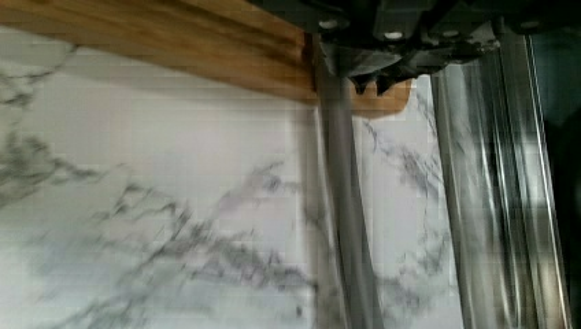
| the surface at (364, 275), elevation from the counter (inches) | 1.5 |
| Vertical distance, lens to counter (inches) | 7.3 |
